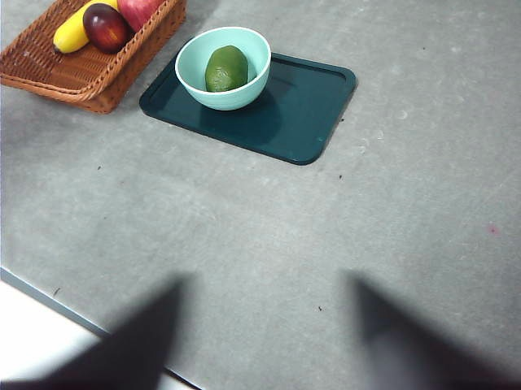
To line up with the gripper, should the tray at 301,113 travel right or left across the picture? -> Left.
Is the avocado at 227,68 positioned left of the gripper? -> Yes.
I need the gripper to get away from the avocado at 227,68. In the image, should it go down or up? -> Down.
